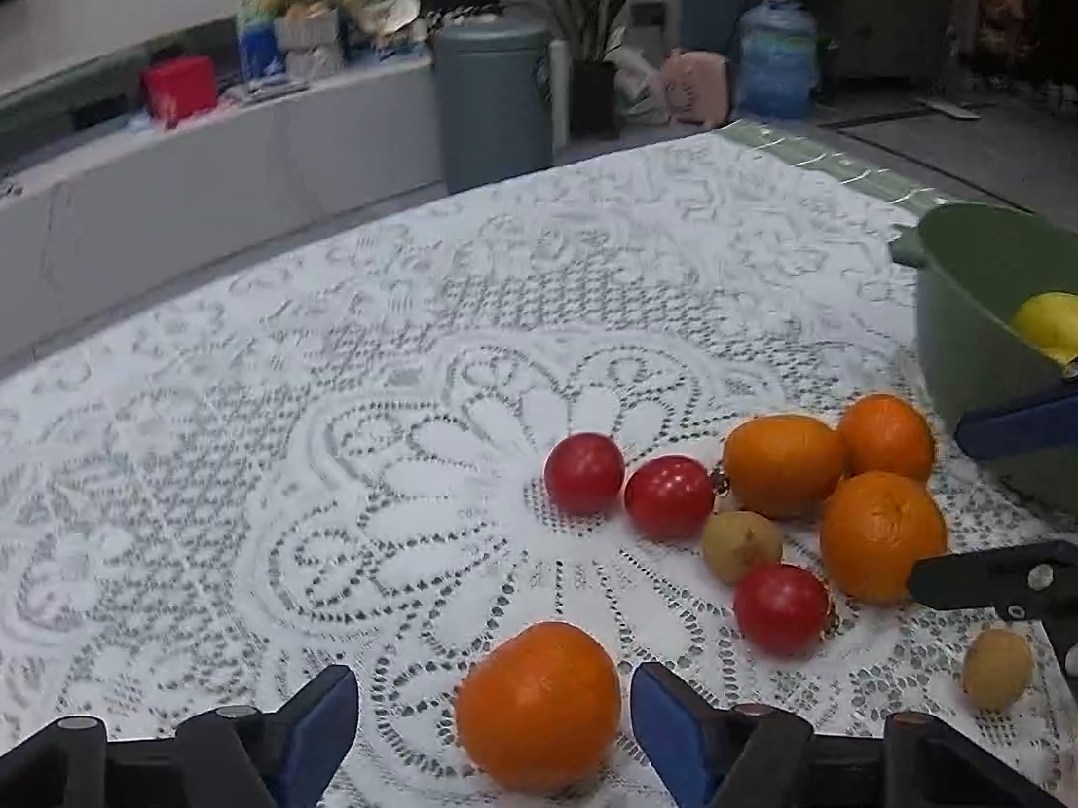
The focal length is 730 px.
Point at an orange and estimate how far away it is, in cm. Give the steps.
Pixel: (539, 701)
Opposite edges: (469, 757), (613, 667)
Size in the image = sqrt((613 - 469)**2 + (757 - 667)**2) = 170 px
Actual size ~ 4.4 cm
Depth = focal length * actual size / size in the image = 730 * 4.4 / 170 = 18.9 cm
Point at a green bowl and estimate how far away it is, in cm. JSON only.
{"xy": [984, 258], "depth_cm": 32.0}
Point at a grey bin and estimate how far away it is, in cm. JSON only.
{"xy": [491, 68], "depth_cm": 129.6}
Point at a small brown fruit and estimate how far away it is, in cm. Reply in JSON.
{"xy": [740, 538], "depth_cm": 23.1}
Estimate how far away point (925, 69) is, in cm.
253.2
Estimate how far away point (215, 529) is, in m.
0.281
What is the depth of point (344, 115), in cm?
138.5
